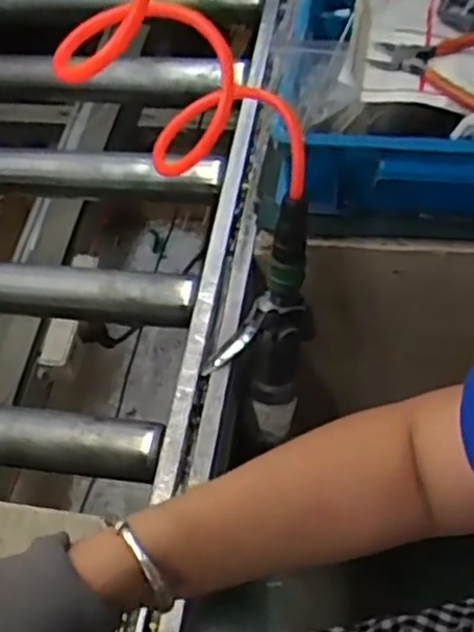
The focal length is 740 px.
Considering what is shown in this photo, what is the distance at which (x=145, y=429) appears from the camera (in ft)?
1.896

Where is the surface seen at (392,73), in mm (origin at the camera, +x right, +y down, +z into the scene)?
(122, -191, 608)

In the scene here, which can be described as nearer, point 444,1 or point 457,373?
point 444,1

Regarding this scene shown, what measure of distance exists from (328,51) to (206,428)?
12.60 inches

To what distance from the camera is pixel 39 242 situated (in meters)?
0.952

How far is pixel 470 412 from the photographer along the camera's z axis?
1.255 ft

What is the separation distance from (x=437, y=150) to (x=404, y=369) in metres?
0.244

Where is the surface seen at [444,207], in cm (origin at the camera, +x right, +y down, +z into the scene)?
(16.6, -8.5, 61.0)

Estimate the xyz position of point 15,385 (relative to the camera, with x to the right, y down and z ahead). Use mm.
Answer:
(-274, 87, 891)

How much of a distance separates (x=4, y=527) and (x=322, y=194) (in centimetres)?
36.3

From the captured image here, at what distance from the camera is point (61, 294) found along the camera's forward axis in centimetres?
66.9

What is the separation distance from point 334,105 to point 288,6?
33.1 centimetres

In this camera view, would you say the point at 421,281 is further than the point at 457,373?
No

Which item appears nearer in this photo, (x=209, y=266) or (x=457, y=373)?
(x=209, y=266)

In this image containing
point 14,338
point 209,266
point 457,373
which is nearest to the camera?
point 209,266

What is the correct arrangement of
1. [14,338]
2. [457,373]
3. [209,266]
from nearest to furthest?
[209,266]
[457,373]
[14,338]

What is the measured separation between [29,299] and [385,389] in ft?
1.195

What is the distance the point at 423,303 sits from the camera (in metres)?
0.672

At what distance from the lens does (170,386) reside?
1.076 metres

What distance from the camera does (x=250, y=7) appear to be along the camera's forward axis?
0.951 meters

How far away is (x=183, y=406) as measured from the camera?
1.860 feet

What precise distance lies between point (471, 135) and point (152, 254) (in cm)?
71.9

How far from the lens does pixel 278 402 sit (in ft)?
2.013
